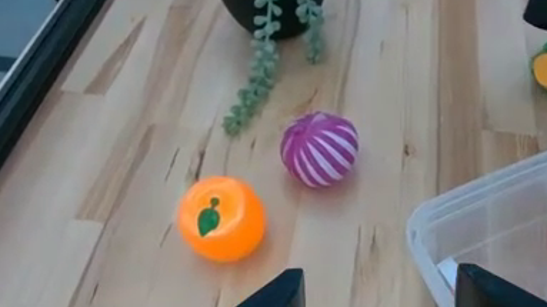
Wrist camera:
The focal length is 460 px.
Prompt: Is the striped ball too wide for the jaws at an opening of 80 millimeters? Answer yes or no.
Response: no

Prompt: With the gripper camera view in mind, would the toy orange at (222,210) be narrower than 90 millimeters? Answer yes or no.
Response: yes

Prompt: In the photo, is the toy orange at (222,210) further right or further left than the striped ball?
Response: left

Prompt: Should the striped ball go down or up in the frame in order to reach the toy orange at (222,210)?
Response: down

